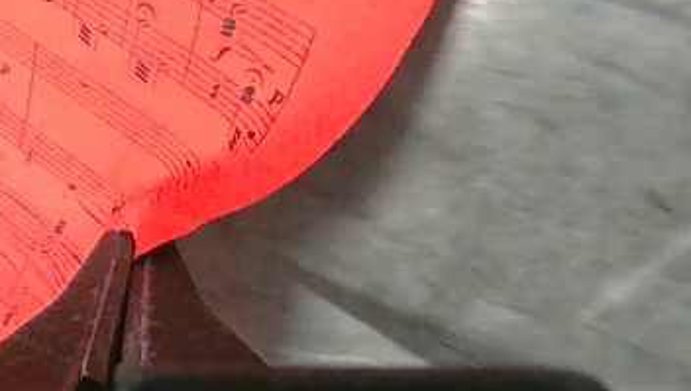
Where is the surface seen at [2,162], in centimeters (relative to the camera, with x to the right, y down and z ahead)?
(-7.3, -0.7, 17.3)

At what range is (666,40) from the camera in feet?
0.35

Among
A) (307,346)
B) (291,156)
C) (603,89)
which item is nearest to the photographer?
(603,89)

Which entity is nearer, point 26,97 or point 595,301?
point 595,301

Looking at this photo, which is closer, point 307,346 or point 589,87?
point 589,87

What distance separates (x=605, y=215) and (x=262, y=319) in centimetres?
6.8

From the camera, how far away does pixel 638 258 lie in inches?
4.77

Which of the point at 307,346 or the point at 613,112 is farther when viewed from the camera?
the point at 307,346

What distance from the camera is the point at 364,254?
0.471ft

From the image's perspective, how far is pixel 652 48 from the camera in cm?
10.8

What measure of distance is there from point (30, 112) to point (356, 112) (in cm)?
7.3

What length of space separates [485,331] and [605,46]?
0.05 metres

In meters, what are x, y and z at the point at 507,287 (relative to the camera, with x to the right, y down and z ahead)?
(0.023, 0.013, 0.133)

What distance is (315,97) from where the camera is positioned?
0.13 meters

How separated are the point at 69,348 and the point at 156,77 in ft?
0.22

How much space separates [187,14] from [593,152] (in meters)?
0.06

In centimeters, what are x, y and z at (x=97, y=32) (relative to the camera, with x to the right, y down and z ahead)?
(-4.4, -2.9, 14.7)

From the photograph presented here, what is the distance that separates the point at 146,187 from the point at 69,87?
25mm

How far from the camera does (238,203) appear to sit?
0.473 ft

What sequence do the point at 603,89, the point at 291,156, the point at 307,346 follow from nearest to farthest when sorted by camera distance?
the point at 603,89, the point at 291,156, the point at 307,346

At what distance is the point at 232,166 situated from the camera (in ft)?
0.47

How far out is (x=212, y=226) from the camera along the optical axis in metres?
0.16

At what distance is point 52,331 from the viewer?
9.4 cm
